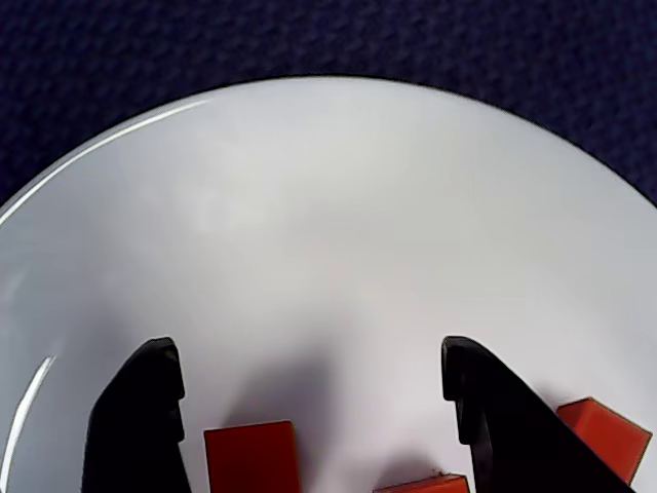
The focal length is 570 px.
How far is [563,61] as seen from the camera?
175mm

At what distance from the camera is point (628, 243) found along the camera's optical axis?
0.15 meters

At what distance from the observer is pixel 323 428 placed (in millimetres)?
143

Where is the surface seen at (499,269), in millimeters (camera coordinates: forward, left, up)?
(155, -36, -7)

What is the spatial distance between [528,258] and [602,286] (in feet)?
0.08

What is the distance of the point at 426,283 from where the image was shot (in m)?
0.15

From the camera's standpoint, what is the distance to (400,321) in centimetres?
15.2

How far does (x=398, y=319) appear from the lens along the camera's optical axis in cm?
15.2

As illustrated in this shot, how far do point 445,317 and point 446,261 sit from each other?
1.6 centimetres

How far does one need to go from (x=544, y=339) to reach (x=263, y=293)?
80 millimetres

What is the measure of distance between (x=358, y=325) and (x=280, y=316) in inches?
0.83

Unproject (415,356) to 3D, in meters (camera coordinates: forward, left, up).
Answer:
(0.150, -0.012, -0.031)

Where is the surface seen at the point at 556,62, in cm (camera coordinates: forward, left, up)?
(17.5, -6.4, 6.2)

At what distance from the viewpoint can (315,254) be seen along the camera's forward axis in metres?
0.15

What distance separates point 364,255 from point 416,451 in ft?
0.18

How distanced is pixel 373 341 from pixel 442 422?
30 millimetres

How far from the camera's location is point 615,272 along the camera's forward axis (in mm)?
155

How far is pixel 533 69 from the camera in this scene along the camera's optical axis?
0.17m
